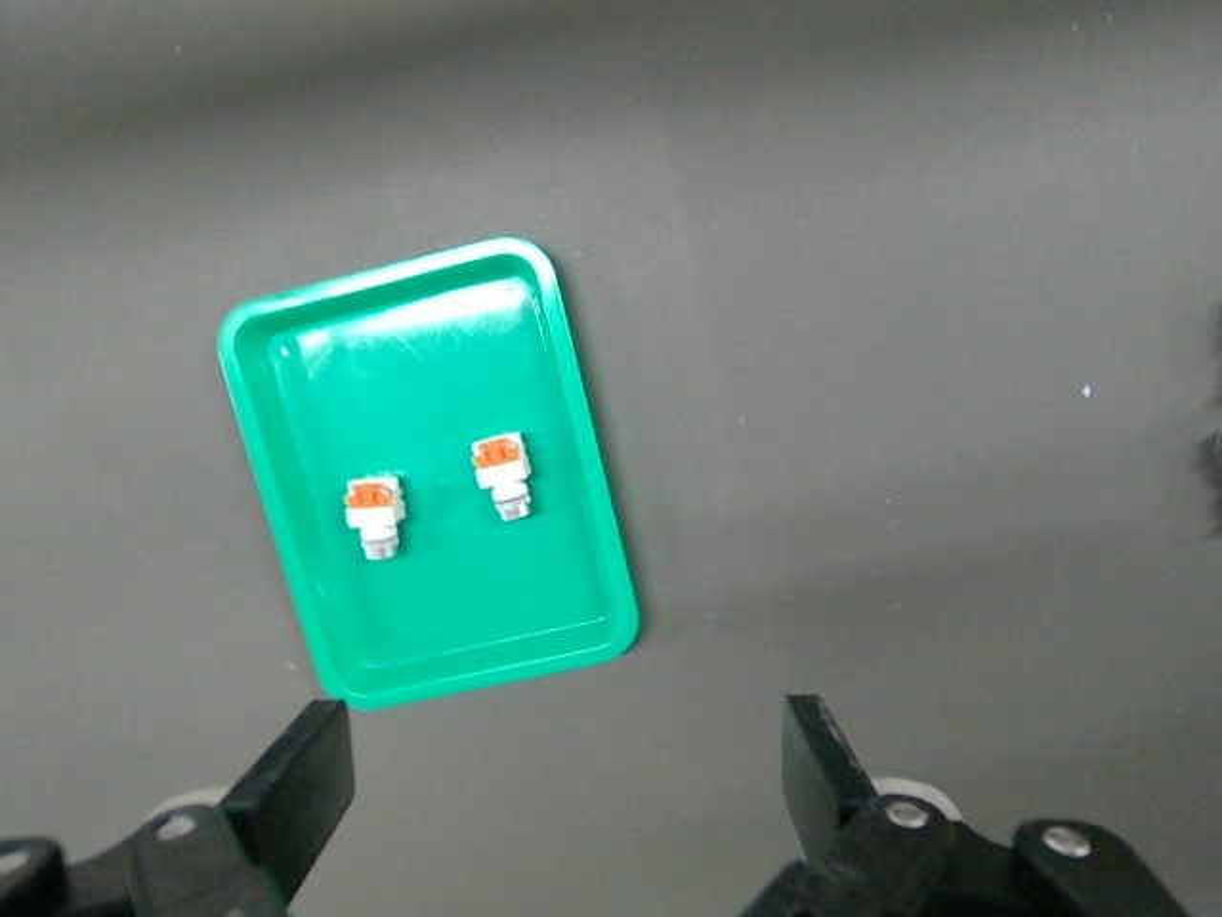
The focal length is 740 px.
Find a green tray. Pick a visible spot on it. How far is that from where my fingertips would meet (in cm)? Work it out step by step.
Where the fingertips would meet: at (570, 746), depth: about 16.4 cm
Green tray: at (375, 371), depth: about 58.0 cm
Forward = object depth - fingertip depth = 58.0 - 16.4 = 41.6 cm
Right of the fingertips: about -17.9 cm
Down from the fingertips: about -13.7 cm
Distance = sqrt(forward^2 + right^2 + down^2) = sqrt(41.6^2 + (-17.9)^2 + (-13.7)^2) = 47.3 cm
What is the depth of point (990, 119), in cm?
53.2
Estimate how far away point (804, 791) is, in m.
0.133
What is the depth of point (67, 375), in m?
0.592
